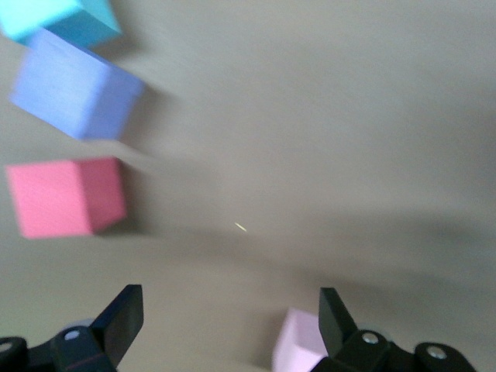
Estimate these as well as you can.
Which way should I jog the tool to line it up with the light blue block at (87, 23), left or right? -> left
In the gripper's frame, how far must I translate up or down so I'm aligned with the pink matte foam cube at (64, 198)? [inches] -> 1.9 inches up
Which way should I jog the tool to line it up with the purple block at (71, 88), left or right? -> left
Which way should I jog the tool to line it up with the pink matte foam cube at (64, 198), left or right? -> left
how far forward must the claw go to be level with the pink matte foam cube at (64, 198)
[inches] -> 3.1 inches
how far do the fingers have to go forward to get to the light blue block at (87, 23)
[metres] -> 0.096 metres
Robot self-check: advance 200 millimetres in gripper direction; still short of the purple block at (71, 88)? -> no
